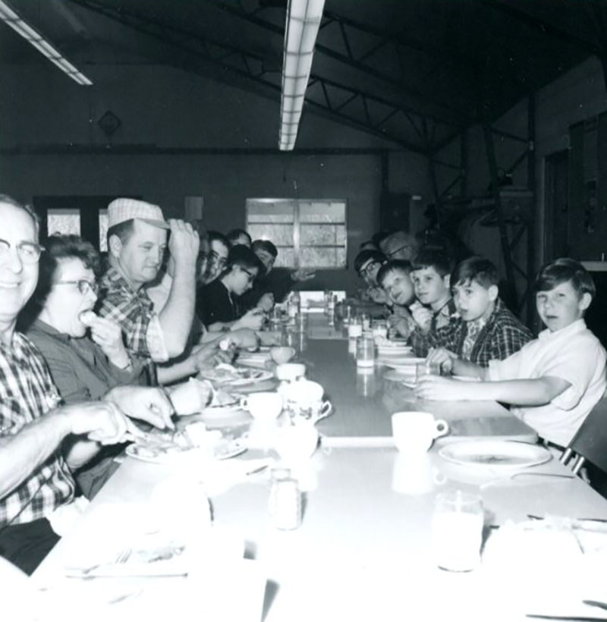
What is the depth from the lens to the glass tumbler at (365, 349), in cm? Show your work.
Edges: (365, 335), (365, 368)
Real size across the line of sight ≈ 14.4 cm
Size in pixels = 368 − 335 = 33 px
Focal length ≈ 790 px
Depth = focal length × real size ÷ size in pixels = 790 × 14.4 ÷ 33 = 344.7 cm
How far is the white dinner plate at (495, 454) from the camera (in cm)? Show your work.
Edges: (439, 450), (552, 456)
Real size across the line of sight ≈ 26.2 cm
Size in pixels = √((552 − 439)² + (456 − 450)²) = 113 px
Depth = focal length × real size ÷ size in pixels = 790 × 26.2 ÷ 113 = 183.2 cm
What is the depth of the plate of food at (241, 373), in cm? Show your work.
Edges: (199, 375), (273, 375)
Real size across the line of sight ≈ 28.9 cm
Size in pixels = 273 − 199 = 74 px
Depth = focal length × real size ÷ size in pixels = 790 × 28.9 ÷ 74 = 308.5 cm
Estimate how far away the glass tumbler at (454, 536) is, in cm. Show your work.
Edges: (461, 490), (453, 572)
Real size across the line of sight ≈ 12.1 cm
Size in pixels = √((461 − 453)² + (572 − 490)²) = 82 px
Depth = focal length × real size ÷ size in pixels = 790 × 12.1 ÷ 82 = 116.6 cm
